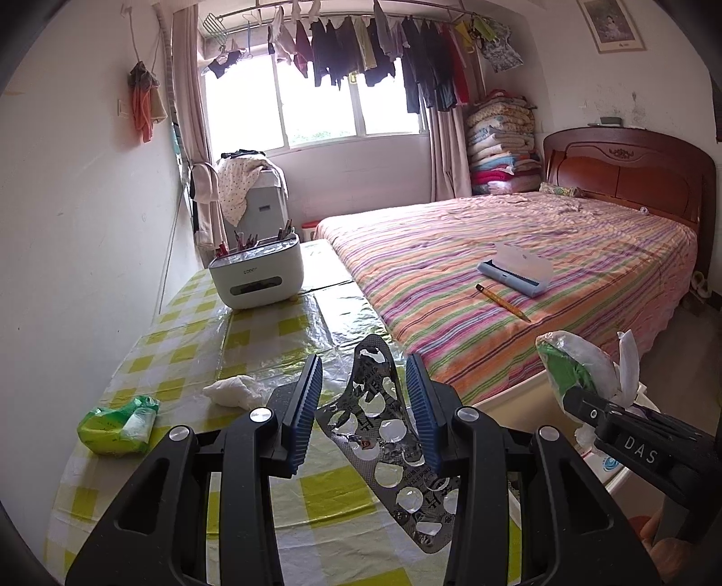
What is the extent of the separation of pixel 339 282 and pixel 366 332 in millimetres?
233

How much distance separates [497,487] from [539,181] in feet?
9.509

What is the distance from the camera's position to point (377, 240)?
0.918 m

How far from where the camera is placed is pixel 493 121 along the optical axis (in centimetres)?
203.5

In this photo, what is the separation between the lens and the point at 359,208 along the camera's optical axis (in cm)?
275.0

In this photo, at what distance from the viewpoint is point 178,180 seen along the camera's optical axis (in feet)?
4.190

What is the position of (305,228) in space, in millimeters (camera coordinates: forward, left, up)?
(2536, 539, 635)

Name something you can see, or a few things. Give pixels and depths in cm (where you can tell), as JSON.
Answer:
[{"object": "white desk organizer", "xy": [257, 275], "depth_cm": 52.5}, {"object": "crumpled white tissue", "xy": [233, 390], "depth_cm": 29.1}, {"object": "striped cover", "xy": [451, 300], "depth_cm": 46.8}, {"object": "green tissue pack", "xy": [120, 424]}, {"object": "pencil", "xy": [501, 302], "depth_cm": 42.1}, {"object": "yellow-checked table", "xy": [253, 343], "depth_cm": 44.8}]

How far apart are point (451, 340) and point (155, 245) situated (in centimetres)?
124.8

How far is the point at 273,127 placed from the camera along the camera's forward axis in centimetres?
224.5

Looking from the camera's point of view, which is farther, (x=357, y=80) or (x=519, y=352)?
(x=357, y=80)

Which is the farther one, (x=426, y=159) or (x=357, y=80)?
(x=426, y=159)

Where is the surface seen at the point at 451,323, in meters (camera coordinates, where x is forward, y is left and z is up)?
(0.409, -0.135, -0.042)

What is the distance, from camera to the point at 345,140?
246.3 centimetres

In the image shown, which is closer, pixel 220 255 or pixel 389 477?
pixel 389 477

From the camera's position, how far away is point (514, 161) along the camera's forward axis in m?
2.029

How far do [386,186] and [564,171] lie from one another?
1.786 m

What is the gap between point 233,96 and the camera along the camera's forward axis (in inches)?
77.82
